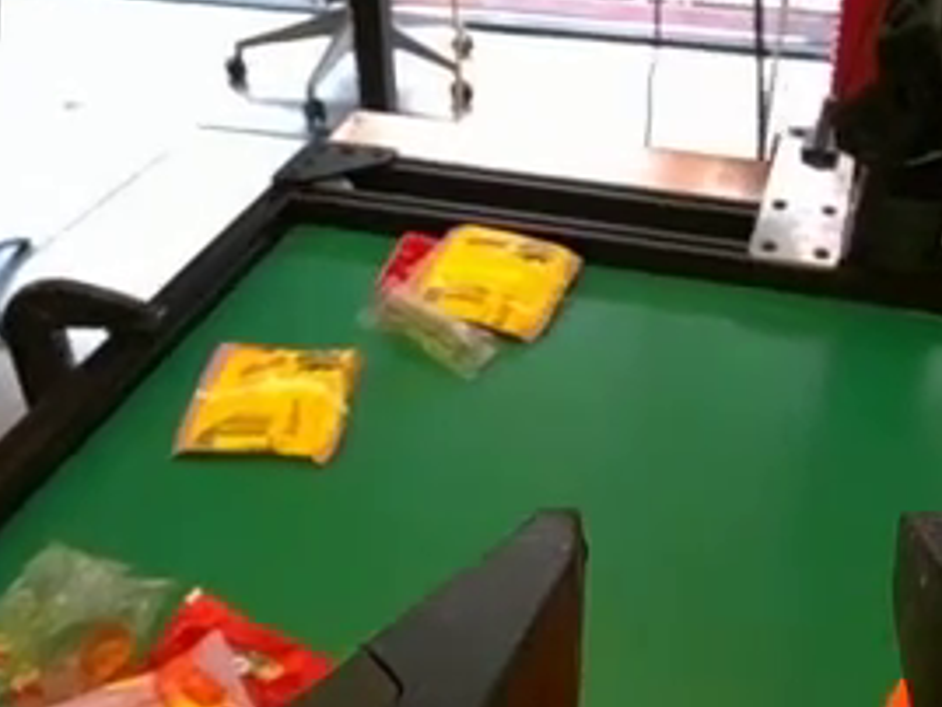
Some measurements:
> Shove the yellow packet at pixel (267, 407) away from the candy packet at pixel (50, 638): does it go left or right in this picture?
right
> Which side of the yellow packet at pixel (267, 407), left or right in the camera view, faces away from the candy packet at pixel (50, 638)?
right
